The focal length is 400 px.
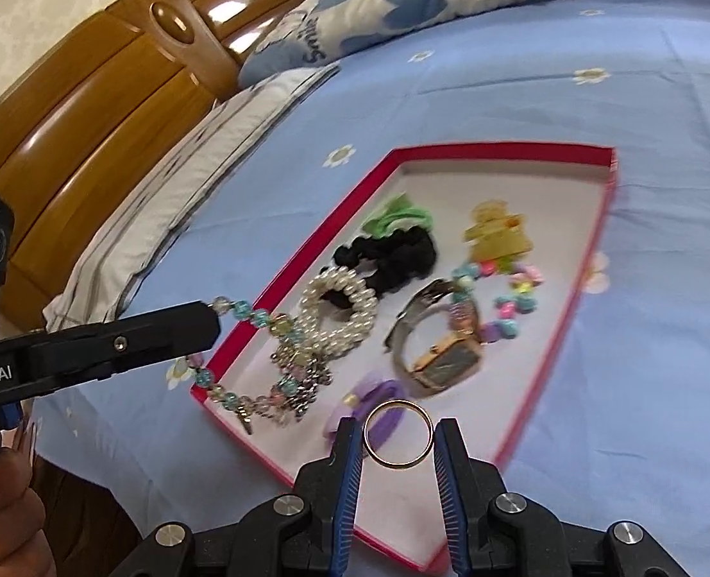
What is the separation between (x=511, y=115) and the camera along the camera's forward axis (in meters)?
0.356

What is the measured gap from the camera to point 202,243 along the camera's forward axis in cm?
51.3

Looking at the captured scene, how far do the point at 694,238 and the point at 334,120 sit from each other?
0.520 meters

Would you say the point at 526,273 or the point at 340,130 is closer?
the point at 526,273

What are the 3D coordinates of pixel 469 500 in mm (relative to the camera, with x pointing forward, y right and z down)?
(76, 25, 47)

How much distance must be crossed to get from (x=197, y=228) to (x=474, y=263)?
1.506 ft

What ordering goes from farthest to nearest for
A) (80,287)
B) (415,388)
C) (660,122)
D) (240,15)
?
(240,15), (80,287), (660,122), (415,388)

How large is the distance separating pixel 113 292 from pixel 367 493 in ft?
1.739

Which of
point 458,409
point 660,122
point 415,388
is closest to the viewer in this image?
point 458,409

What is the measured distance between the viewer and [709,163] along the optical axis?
197 mm

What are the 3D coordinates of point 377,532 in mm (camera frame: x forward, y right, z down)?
(163, 9, 116)

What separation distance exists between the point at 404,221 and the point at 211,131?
60.4 cm

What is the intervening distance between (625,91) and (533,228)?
0.227 metres

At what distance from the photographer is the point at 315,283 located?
0.268 m

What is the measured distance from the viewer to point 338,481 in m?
0.086

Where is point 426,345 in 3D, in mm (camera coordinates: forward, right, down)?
(225, 41, 33)

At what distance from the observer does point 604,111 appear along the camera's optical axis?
0.292 m

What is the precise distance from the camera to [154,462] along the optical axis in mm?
275

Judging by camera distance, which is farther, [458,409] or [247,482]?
[247,482]

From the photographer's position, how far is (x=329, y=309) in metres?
0.279

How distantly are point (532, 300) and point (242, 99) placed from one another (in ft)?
2.663

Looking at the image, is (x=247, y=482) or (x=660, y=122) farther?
(x=660, y=122)

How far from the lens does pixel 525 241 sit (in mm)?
228
